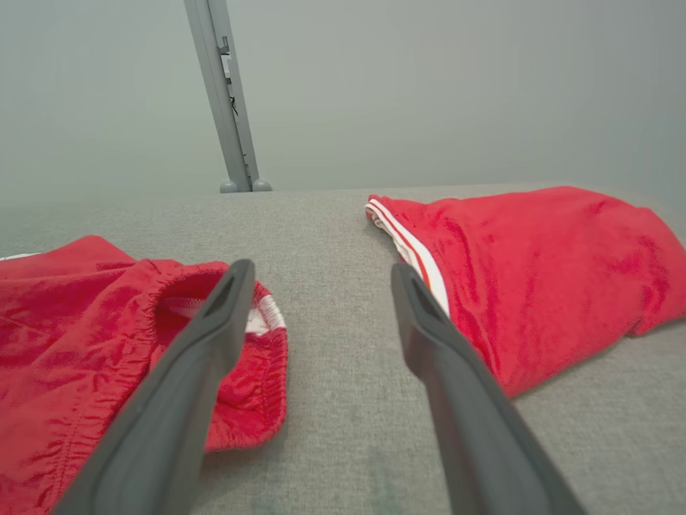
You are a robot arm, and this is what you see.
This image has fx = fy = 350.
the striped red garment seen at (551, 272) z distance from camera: 9 inches
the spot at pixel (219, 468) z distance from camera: 6 inches
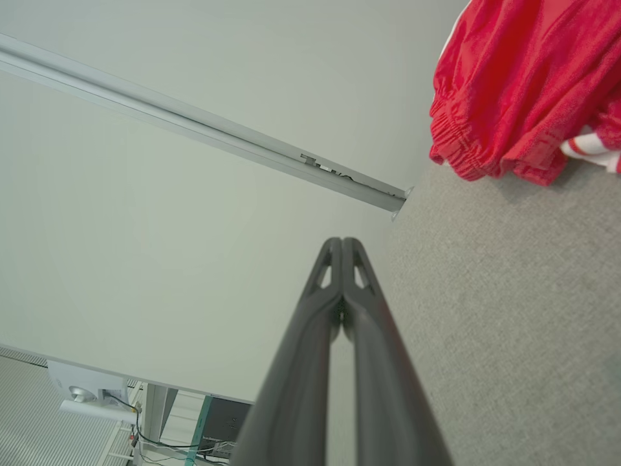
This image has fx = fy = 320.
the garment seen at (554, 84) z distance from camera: 6 inches
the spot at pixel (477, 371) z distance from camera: 8 inches
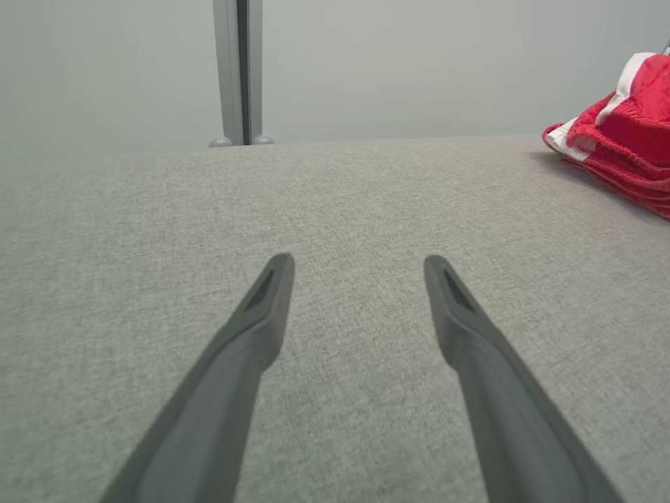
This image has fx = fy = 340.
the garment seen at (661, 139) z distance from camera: 10 inches
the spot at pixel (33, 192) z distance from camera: 9 inches
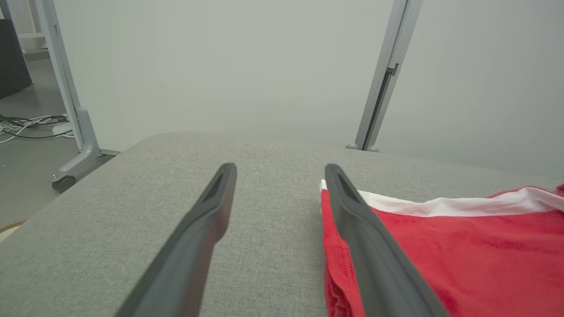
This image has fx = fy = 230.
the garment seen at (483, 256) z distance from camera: 9 inches
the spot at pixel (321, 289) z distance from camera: 8 inches
